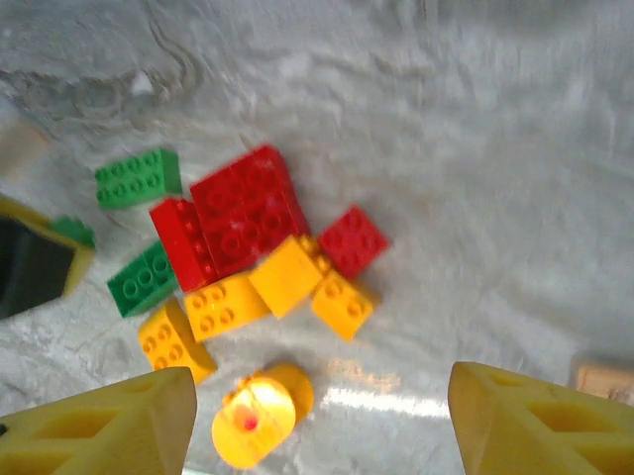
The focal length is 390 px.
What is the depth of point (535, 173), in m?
0.212
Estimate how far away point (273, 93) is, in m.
0.268
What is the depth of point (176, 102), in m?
0.296
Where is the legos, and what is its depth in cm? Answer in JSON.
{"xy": [243, 223], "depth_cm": 24.9}
